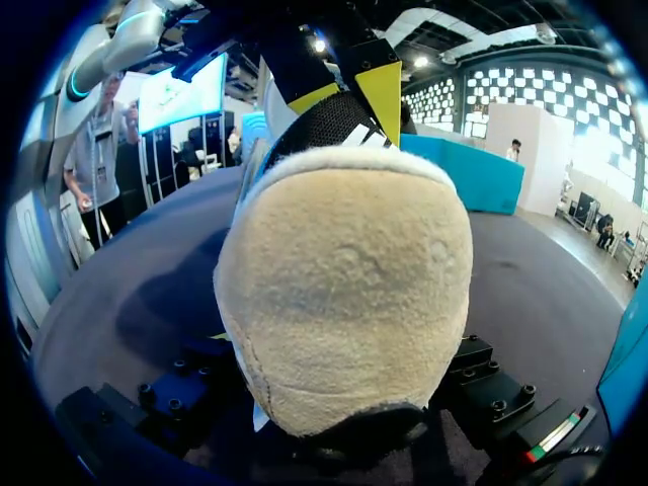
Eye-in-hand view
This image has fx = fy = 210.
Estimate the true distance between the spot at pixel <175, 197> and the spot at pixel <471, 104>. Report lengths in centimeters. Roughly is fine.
It's about 690 centimeters.
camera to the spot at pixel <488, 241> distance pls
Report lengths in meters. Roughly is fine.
That's 0.27 meters.
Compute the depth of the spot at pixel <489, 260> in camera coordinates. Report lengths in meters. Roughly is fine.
I'd estimate 0.23 meters.
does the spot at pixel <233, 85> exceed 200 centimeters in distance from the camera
Yes
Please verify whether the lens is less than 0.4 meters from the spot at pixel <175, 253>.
Yes
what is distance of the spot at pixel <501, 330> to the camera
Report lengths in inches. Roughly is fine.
That's 5 inches.
